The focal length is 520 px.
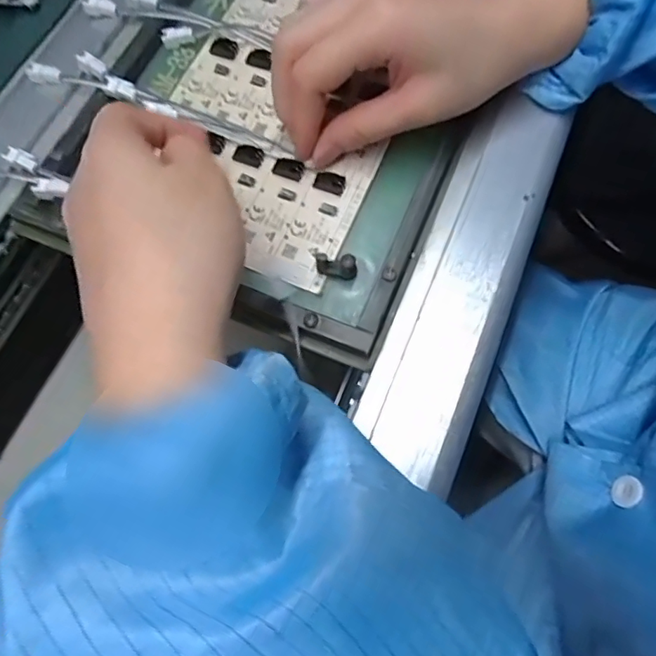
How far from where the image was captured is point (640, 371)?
401 mm

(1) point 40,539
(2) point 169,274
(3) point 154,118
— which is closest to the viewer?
(1) point 40,539

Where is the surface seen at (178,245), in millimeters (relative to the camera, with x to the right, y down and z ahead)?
(-48, -27, 167)

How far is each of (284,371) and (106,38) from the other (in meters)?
0.282

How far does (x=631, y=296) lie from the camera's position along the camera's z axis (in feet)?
1.500

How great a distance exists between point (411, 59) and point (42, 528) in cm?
22.6

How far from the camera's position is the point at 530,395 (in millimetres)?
439

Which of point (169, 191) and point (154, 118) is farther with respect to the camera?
point (154, 118)

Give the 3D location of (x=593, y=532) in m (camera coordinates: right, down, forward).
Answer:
(0.165, 0.127, 0.323)

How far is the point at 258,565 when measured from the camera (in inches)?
5.58

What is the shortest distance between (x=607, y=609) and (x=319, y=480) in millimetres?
238

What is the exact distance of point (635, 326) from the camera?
1.445 ft

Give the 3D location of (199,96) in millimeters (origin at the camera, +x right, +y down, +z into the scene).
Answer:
(-75, -134, 302)

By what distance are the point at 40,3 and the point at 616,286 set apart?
490 millimetres

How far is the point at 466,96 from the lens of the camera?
0.250m

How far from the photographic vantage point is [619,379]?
1.397 ft

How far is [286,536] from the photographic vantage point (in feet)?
0.500

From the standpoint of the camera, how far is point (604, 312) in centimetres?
45.3

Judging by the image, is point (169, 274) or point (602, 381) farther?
point (602, 381)

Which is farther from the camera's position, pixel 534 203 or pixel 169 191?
pixel 534 203

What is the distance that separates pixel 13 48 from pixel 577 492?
45.8cm

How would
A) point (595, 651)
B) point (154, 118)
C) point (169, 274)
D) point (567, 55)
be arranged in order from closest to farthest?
point (169, 274), point (154, 118), point (567, 55), point (595, 651)
